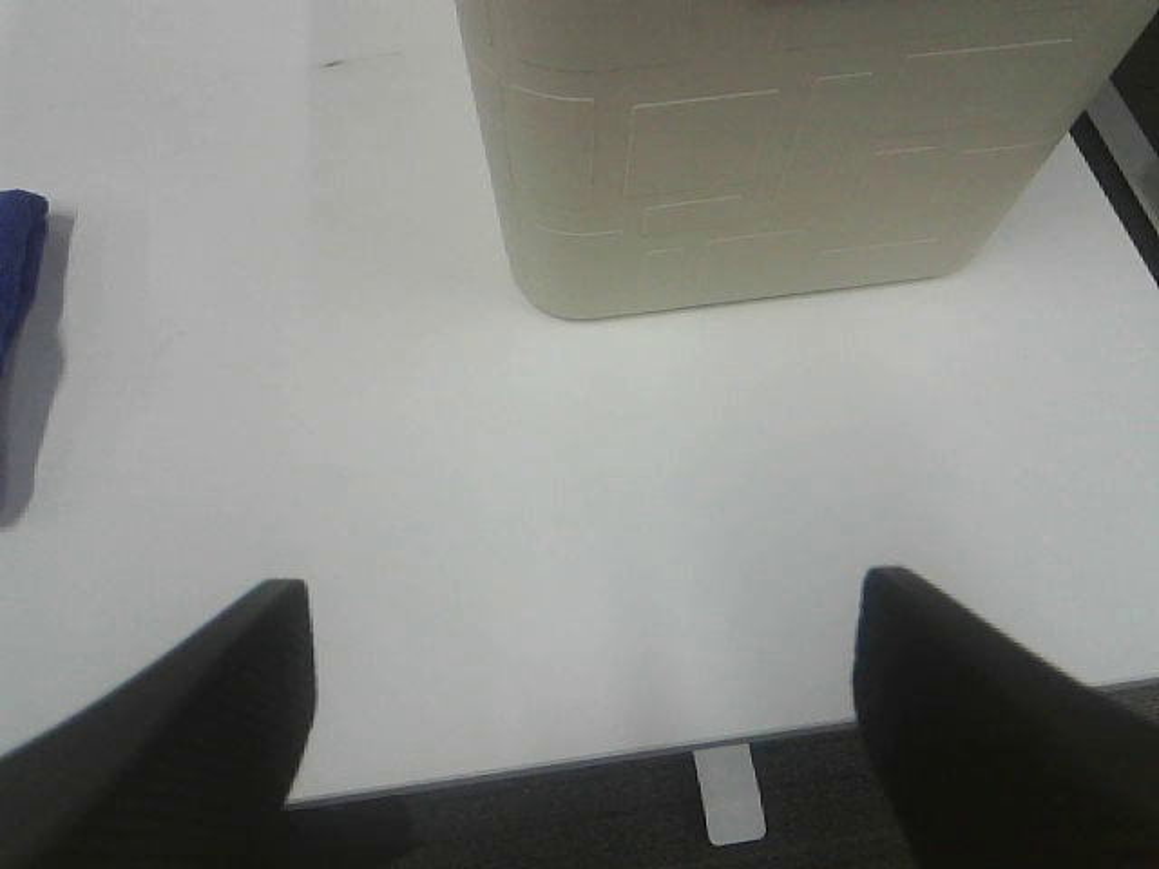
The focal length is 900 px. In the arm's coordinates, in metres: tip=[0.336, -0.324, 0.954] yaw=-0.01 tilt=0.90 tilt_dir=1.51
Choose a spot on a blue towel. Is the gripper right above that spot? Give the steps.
Blue towel: at (22, 209)
Where the gripper would land: (524, 825)
Error right in the picture ~ -0.218 m
Error up in the picture ~ 0.237 m
Picture right, in the arm's axes = (cos(yaw), sin(yaw)) = (cos(-0.01), sin(-0.01)) = (1.000, -0.010)
Picture up, in the arm's axes = (-sin(yaw), cos(yaw)) = (0.010, 1.000)
Move = error right * picture right + error up * picture up = -0.218 * (1.000, -0.010) + 0.237 * (0.010, 1.000) = (-0.216, 0.239) m
Goal = tip + move = (0.336, -0.324) + (-0.216, 0.239) = (0.120, -0.085) m
Distance to move = sqrt((-0.216)**2 + 0.239**2) = 0.322 m
Lined up (within 0.02 m)? 0.322 >= 0.02, so no
